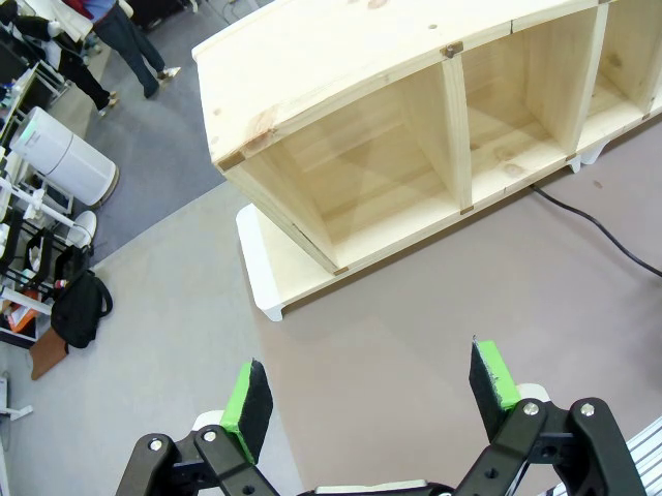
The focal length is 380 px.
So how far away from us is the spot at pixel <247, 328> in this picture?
The spot at pixel <247, 328> sits about 1.52 m away.
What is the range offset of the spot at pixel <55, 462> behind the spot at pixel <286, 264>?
About 1.06 m further away.
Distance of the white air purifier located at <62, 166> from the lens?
Roughly 1.93 m from the viewpoint.
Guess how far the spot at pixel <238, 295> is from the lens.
Around 1.60 m.
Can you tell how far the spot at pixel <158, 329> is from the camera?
About 1.69 m from the camera.
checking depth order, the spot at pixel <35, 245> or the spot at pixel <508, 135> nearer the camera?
The spot at pixel <508, 135>.
